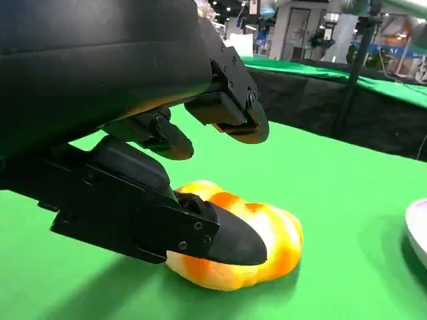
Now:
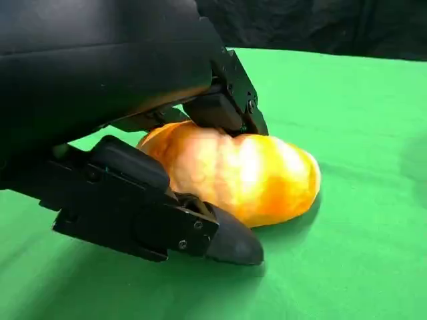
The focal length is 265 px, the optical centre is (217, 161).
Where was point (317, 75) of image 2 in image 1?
[304, 151]
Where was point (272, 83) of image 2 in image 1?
[268, 151]
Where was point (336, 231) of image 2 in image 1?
[312, 275]
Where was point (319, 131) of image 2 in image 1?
[303, 199]
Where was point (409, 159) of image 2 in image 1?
[368, 231]
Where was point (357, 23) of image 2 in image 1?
[339, 109]
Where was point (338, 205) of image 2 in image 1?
[315, 256]
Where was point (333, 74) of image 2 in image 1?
[317, 152]
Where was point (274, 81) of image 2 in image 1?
[270, 150]
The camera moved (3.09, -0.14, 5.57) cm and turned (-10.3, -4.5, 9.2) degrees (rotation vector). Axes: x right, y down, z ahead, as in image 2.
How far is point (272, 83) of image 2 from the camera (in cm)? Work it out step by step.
In image 1: (268, 151)
Lens distortion: small
Corrected for the turn = (268, 151) rotated by (10.3, 4.5, -9.2) degrees = (285, 92)
Shift in x = 285 − 272 = 13 px
Pixels from centre = 285 − 217 = 68 px
Depth = (focal length × move right − pixels from centre × move ahead) ÷ shift = (265 × 3.09 − 68 × 5.57) ÷ 13 = (818.85 − 378.76) ÷ 13 = 440.09 ÷ 13 = 33.9 cm
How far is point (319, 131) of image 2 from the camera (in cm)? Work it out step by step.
In image 1: (303, 199)
Lens distortion: small
Corrected for the turn = (303, 199) rotated by (10.3, 4.5, -9.2) degrees = (327, 135)
Shift in x = 327 − 319 = 8 px, too small to triangulate
Depth ≈ 22.2 cm
